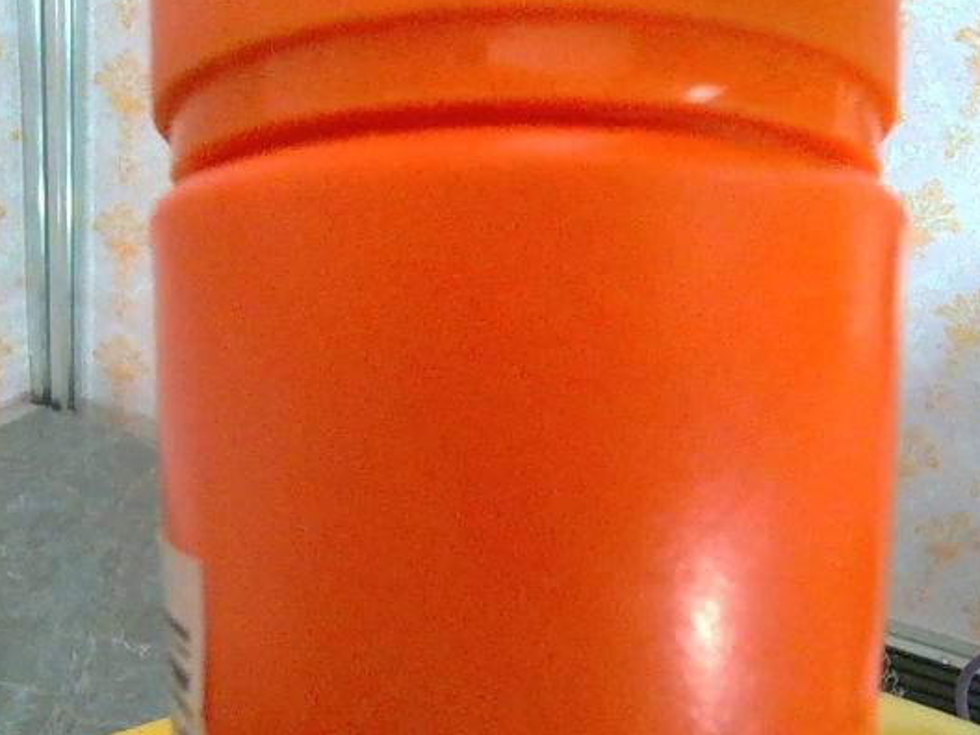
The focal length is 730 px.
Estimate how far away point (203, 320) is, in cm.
5.0
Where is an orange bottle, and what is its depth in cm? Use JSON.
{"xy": [529, 257], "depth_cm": 4.4}
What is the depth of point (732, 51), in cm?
4.6
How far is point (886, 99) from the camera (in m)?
0.055
